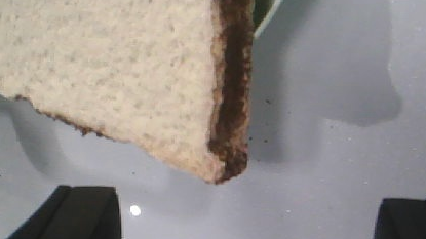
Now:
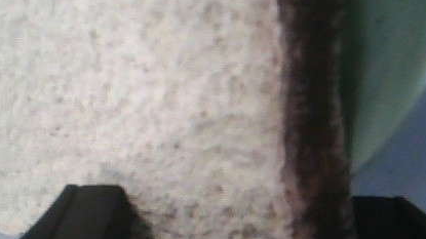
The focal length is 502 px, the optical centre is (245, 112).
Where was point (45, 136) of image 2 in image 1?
[60, 5]
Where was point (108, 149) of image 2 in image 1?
[104, 12]
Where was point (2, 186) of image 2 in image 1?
[19, 51]
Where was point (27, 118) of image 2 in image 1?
out of view
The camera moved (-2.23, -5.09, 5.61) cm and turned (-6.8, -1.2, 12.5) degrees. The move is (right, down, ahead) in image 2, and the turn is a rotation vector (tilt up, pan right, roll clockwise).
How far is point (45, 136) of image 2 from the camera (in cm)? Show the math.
In image 1: (60, 5)
Lens distortion: small
With the camera's turn undone = (60, 5) rotated by (6.8, 1.2, -12.5) degrees = (41, -15)
Shift in y = -15 − 136 = -151 px
Pixels from centre = -15 − 112 = -127 px
Depth = (focal length × move down − pixels from centre × move ahead) / shift = (502 × (-5.09) − (-127) × 5.61) / (-151) = (-2555.18 − (-712.47)) / (-151) = -1842.71 / (-151) = 12.2 cm
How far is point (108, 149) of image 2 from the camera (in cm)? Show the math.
In image 1: (104, 12)
Lens distortion: small
With the camera's turn undone = (104, 12) rotated by (6.8, 1.2, -12.5) degrees = (86, -17)
Shift in y = -17 − 149 = -166 px
Pixels from centre = -17 − 112 = -129 px
Depth = (focal length × move down − pixels from centre × move ahead) / shift = (502 × (-5.09) − (-129) × 5.61) / (-166) = (-2555.18 − (-723.69)) / (-166) = -1831.49 / (-166) = 11.0 cm
